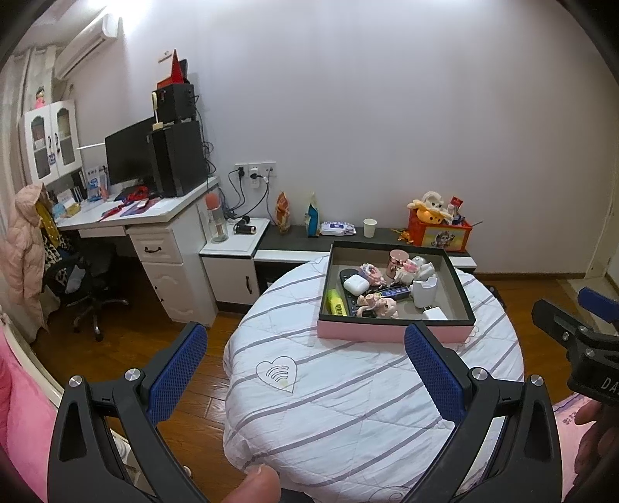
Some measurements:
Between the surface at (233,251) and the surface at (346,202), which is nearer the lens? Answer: The surface at (233,251) is nearer the lens.
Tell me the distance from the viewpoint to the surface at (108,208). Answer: Depth: 108.2 cm.
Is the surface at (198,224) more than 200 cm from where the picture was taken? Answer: no
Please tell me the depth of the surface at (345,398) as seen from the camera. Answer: Close to 29.7 cm.
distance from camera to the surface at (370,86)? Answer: That's 96.5 cm.
